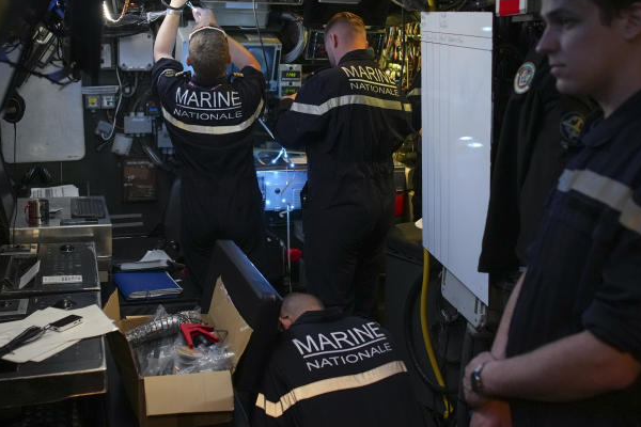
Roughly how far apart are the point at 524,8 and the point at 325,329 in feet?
4.02

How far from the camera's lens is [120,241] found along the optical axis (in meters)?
5.61

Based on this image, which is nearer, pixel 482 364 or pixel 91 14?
pixel 91 14

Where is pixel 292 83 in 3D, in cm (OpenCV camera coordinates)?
(-23, -106, 558)

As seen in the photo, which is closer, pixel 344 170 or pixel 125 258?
pixel 344 170

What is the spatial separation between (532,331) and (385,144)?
258 centimetres

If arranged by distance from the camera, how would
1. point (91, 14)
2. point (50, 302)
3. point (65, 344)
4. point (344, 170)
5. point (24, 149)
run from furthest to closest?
point (24, 149), point (344, 170), point (50, 302), point (65, 344), point (91, 14)

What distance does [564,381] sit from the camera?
50.9 inches

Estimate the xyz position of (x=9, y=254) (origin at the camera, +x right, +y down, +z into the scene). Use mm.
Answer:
(-1359, 179, 3042)

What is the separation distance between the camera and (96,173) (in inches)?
217

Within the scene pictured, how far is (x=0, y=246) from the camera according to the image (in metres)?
3.22

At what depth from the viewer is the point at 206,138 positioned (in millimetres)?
4032

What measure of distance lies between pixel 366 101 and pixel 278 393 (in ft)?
6.80

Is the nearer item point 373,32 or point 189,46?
point 189,46

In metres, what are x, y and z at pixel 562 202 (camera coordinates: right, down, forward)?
(0.50, -0.02, 1.40)

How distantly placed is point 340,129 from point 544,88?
177 centimetres

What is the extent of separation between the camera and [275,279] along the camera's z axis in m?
4.89

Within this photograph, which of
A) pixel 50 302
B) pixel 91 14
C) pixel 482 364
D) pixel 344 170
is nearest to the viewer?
pixel 91 14

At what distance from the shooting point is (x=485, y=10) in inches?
106

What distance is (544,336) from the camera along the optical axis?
55.3 inches

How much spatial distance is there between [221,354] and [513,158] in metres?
1.20

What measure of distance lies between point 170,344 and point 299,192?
2.67 metres

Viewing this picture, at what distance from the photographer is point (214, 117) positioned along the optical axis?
396 cm
